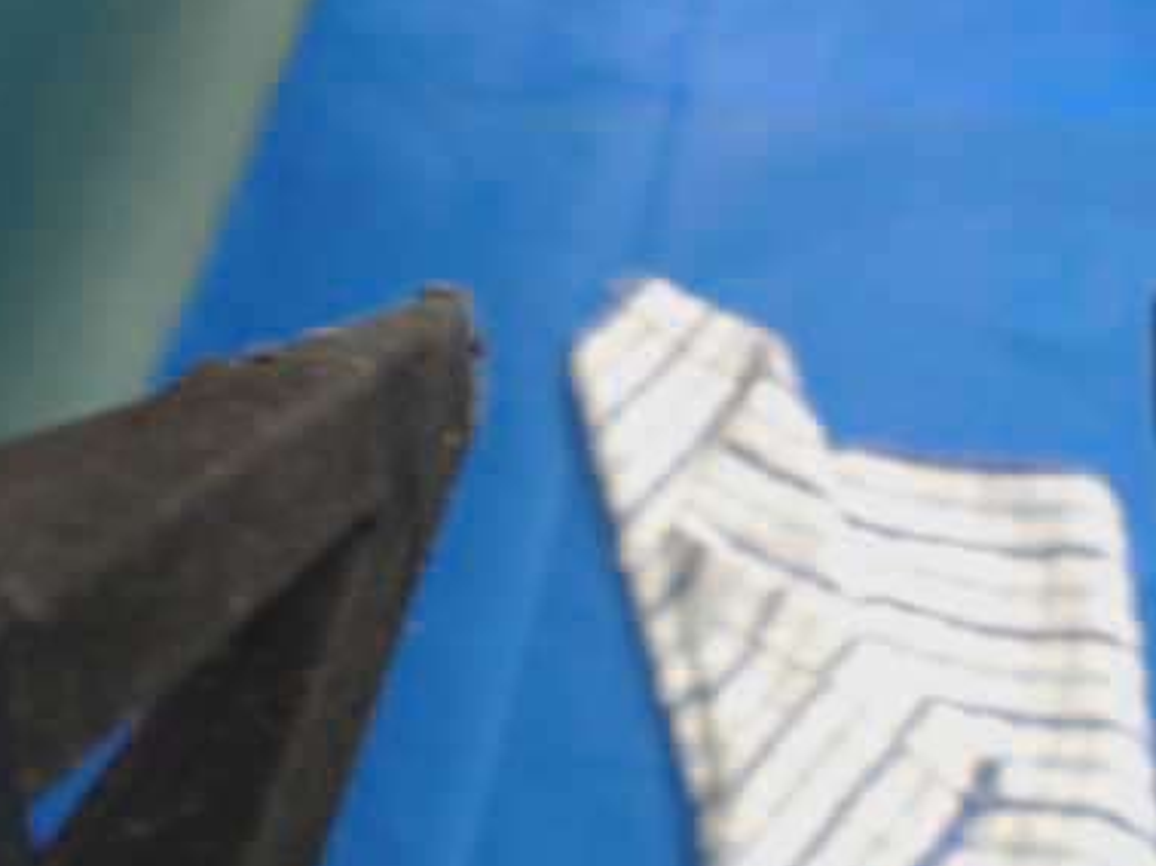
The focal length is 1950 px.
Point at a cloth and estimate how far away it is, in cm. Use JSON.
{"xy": [894, 644], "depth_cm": 58.6}
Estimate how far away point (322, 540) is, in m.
0.133
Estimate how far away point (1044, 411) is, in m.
0.635
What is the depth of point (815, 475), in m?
0.624
